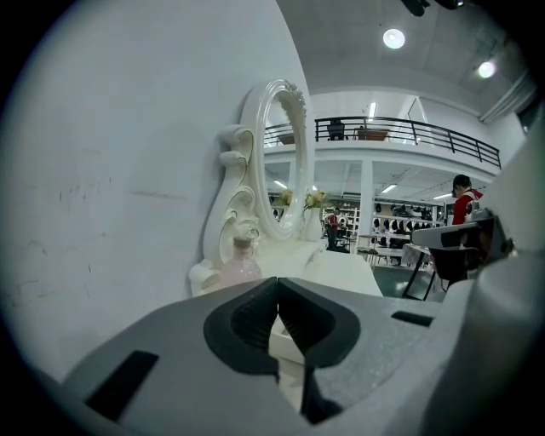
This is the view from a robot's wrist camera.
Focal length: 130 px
### How far back from the lens is pixel (368, 204), in metres? Digits only.
2.346

### Compared with pixel (225, 223), is pixel (359, 127) closer to the camera? Return a boolean.
false

### Estimate how far pixel (247, 183) lies from pixel (359, 127) in the physical scene. Answer in metres. Digits only.
3.897

### Roughly how far is pixel (374, 172) from pixel (294, 215) in the actual scene, in metres? Digits only.
3.559

### What distance separates pixel (294, 215) from the camera, in metres? Digits only.
0.632

